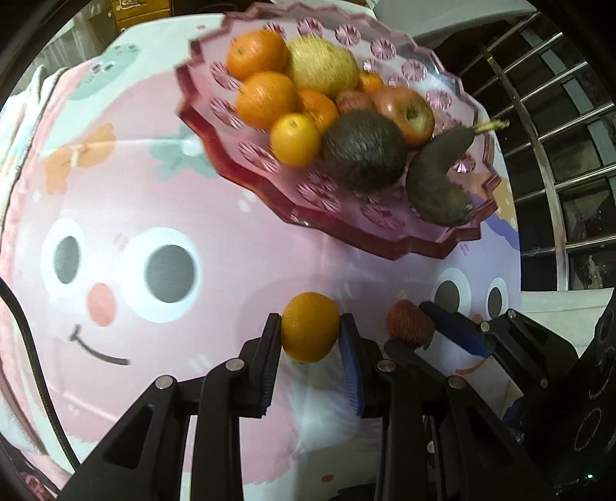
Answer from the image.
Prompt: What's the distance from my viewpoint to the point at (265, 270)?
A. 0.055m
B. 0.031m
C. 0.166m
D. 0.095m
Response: C. 0.166m

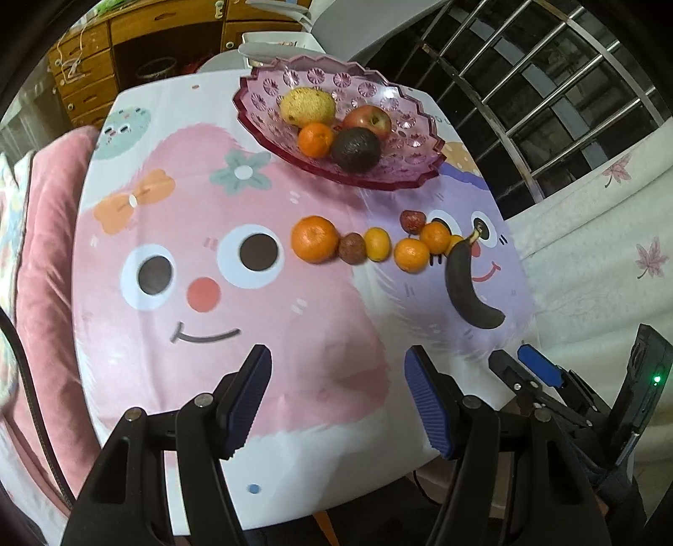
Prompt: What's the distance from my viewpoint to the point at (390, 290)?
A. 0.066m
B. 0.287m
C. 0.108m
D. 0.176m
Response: B. 0.287m

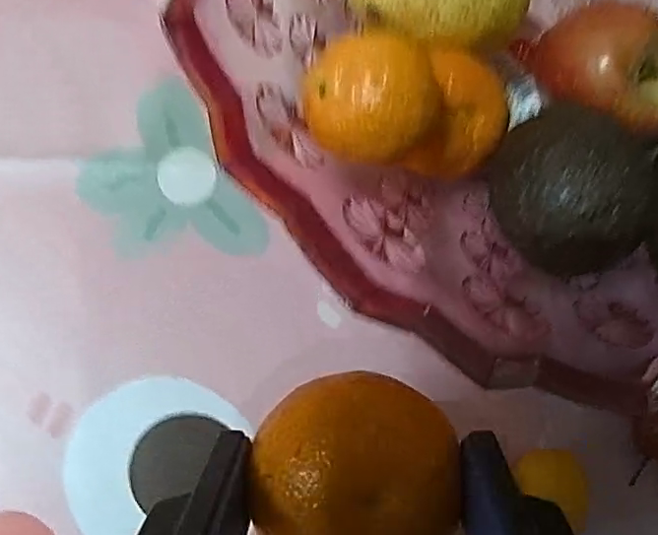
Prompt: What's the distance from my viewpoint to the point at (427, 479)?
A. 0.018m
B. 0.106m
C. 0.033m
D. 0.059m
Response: B. 0.106m

